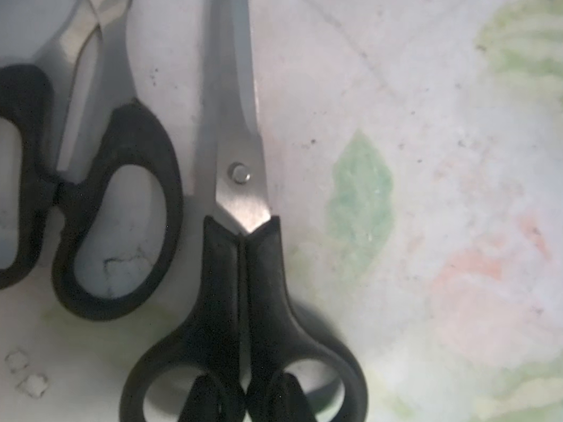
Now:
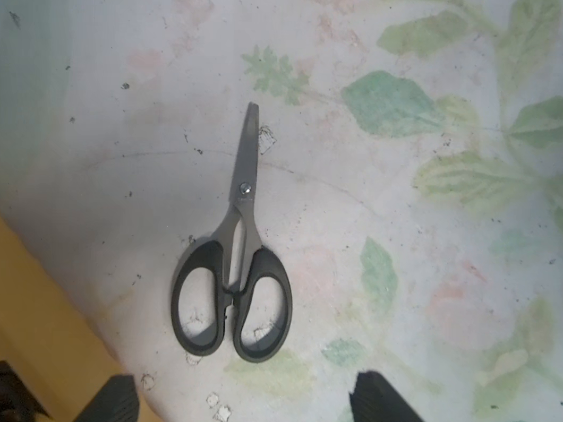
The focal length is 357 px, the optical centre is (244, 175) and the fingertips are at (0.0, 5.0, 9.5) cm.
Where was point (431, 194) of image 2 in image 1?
[508, 71]
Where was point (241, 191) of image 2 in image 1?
out of view
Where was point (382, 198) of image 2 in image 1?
[408, 56]
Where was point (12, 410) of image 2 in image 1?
out of view
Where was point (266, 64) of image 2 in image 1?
out of view
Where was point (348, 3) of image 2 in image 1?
out of view
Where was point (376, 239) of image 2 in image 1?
[375, 138]
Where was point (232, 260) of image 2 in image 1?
[72, 118]
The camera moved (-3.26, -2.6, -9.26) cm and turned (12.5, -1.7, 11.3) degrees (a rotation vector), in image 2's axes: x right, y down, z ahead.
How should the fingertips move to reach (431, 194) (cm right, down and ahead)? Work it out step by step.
Same point in image 1: (508, 71)
Lens distortion: small
Corrected for the turn = (508, 71) rotated by (-12.5, 1.7, -11.3) degrees = (493, 101)
Parallax in y = 101 − 194 = -93 px
Pixels from centre = 101 − 175 = -74 px
Depth = (focal length × move down − pixels from centre × move ahead) ÷ parallax = (357 × (-2.6) − (-74) × (-9.26)) ÷ (-93) = (-928.2 − 685.24) ÷ (-93) = -1613.44 ÷ (-93) = 17.3 cm
Right of the camera = (x − centre x) × depth ÷ focal length = (431 − 244) × 17.3 ÷ 357 = 9.1 cm
Down from the camera = (y − centre y) × depth ÷ focal length = (194 − 175) × 17.3 ÷ 357 = 0.9 cm
Offset = (right, down, depth) − fingertips = (9.1, 0.9, 17.3) − (0.0, 5.0, 9.5) = (9.1, -4.1, 7.8) cm
Would closing now pinch that exact spot? no
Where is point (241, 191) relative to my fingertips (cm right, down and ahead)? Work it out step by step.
Same point in image 1: out of view, so can't triangulate
Depth by eye ≈ 17.8 cm
Right of the camera = (x − centre x) × depth ÷ focal length = (241 − 244) × 17.8 ÷ 357 = -0.1 cm
Down from the camera = (y − centre y) × depth ÷ focal length = (191 − 175) × 17.8 ÷ 357 = 0.8 cm
Offset = (right, down, depth) − fingertips = (-0.1, 0.8, 17.8) − (0.0, 5.0, 9.5) = (-0.1, -4.2, 8.3) cm
Would closing now pinch that exact spot? no
